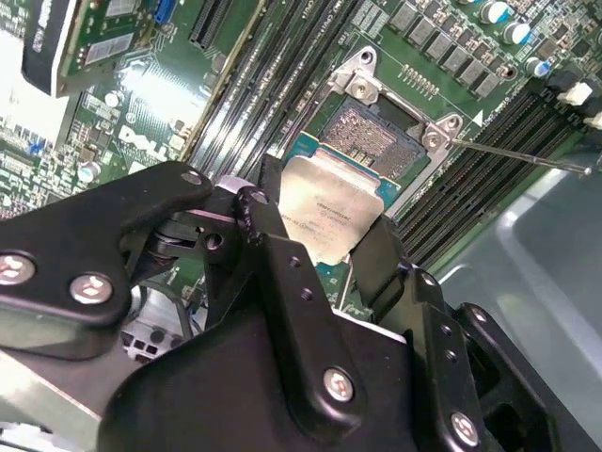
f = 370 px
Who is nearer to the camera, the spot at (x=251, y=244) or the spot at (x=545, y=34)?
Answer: It looks like the spot at (x=251, y=244) is nearer.
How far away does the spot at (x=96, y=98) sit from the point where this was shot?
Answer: I'd say 18.4cm.
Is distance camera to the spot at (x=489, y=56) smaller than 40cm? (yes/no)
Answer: yes
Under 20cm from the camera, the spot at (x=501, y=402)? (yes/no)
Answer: yes
